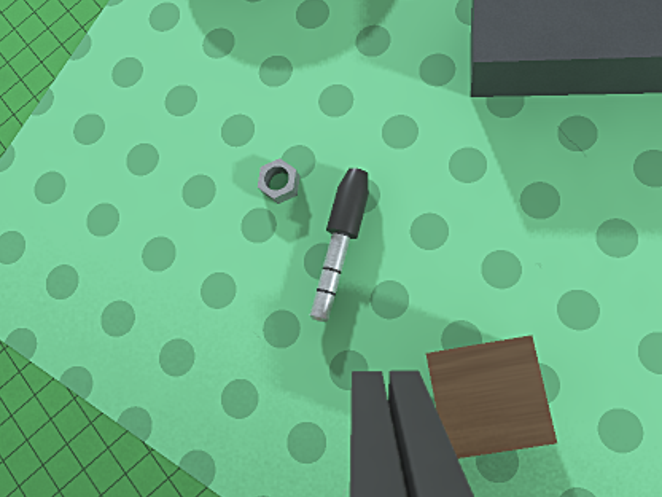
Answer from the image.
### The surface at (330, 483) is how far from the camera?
Approximately 195 millimeters.

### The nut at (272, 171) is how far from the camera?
Approximately 219 millimeters.

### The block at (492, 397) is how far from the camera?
Approximately 162 millimeters.

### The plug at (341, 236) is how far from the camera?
Approximately 204 millimeters.

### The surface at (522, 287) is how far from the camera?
Approximately 199 millimeters.

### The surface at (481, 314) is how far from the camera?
Approximately 199 millimeters.

